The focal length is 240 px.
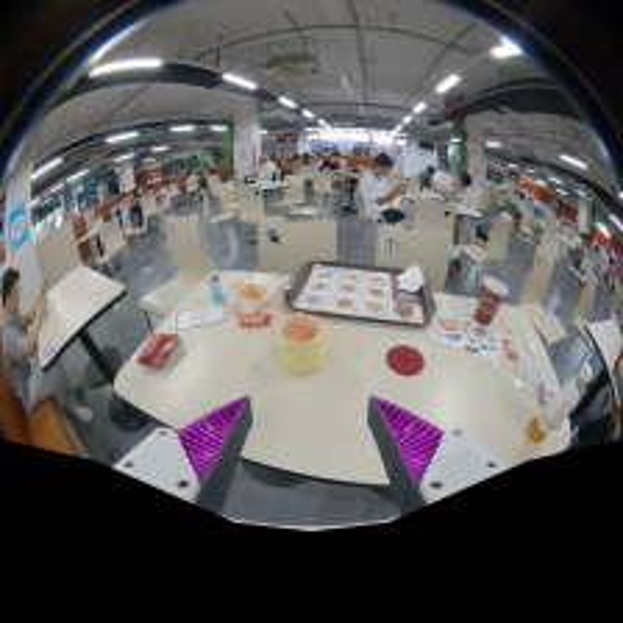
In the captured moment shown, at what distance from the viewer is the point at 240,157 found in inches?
228.86

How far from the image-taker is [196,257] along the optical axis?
4.570 feet

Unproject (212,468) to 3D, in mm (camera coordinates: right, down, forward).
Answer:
(-39, 62, 74)

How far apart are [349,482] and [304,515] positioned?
2.653 feet

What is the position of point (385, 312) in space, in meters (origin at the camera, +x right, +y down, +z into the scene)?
(0.201, 0.006, 0.647)

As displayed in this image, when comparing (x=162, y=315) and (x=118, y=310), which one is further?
(x=118, y=310)

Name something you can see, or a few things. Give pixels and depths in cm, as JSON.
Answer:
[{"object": "dark red tumbler", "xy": [490, 301], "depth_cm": 55.2}, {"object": "pale round-edged table", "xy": [307, 418], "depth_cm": 41.2}]

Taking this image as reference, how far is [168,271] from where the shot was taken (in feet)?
9.038

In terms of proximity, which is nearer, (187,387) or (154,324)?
(187,387)

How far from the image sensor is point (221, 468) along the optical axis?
82 mm

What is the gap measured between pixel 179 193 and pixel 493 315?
7493mm

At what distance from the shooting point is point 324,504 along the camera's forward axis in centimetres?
83.6

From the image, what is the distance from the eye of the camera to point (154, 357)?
48.8cm

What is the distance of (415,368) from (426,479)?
47.5 centimetres

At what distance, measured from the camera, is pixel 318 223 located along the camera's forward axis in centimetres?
97.9

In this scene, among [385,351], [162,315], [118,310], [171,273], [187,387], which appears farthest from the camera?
[171,273]

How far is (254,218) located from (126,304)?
5.758 ft

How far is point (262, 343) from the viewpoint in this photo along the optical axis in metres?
0.572
